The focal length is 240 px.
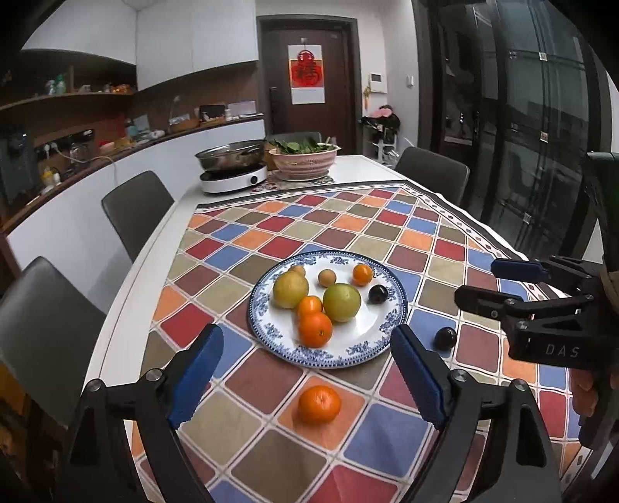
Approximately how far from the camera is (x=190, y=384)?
0.244 ft

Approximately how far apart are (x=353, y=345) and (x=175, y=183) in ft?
6.57

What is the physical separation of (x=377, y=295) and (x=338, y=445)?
0.649 feet

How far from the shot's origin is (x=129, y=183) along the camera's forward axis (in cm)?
67.7

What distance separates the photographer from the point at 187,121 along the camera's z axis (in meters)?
1.55

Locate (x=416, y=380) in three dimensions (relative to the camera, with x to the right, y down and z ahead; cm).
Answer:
(4.4, 4.7, 8.0)

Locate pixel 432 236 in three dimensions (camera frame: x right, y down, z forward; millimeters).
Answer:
(273, -58, 465)

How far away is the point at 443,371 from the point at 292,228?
46.8 cm

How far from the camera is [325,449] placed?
17.3cm

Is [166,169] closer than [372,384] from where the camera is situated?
No

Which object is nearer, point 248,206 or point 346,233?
point 346,233

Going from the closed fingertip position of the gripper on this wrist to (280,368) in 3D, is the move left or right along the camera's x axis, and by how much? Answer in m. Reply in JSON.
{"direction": "left", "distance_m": 0.030}

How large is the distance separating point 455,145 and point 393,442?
2343 mm

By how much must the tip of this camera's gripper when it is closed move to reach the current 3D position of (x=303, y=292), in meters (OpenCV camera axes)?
(-0.005, 0.003, 0.176)

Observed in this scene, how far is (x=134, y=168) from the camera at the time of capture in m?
1.13

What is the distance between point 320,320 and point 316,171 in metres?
0.63

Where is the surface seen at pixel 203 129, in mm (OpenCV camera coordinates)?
(-826, -1062, 1553)

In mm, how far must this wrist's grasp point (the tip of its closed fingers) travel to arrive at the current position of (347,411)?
144

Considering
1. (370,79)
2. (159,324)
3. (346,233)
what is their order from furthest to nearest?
(370,79), (346,233), (159,324)

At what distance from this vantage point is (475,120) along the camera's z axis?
110.8cm

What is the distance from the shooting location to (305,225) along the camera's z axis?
20.67 inches

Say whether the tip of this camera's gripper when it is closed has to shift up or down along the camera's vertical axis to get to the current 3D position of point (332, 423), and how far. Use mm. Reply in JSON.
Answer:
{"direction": "down", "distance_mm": 124}

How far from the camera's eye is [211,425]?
193 millimetres

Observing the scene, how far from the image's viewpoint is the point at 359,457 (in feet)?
0.54

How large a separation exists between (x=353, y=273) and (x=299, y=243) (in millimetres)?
154

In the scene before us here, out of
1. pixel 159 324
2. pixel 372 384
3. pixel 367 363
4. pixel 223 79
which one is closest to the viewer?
pixel 372 384

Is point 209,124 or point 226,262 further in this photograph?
point 209,124
